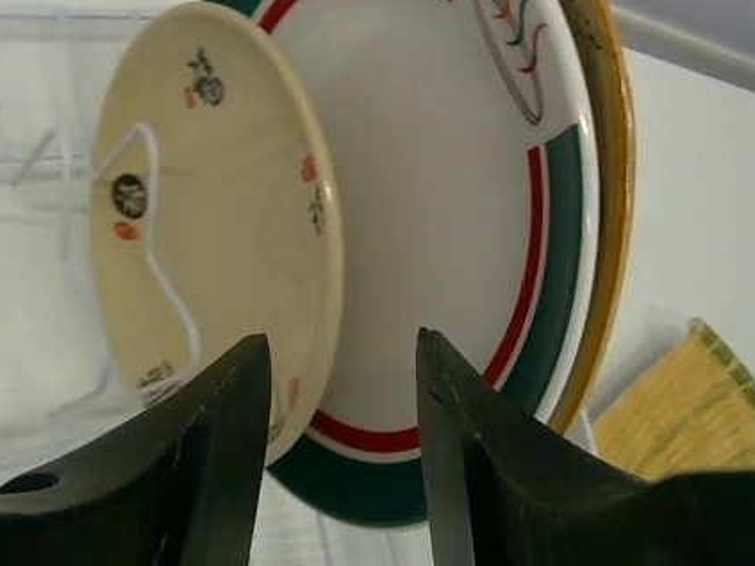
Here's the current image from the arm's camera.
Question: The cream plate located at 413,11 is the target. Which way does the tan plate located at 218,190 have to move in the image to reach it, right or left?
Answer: right

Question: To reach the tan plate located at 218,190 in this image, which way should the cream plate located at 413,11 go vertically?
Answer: down

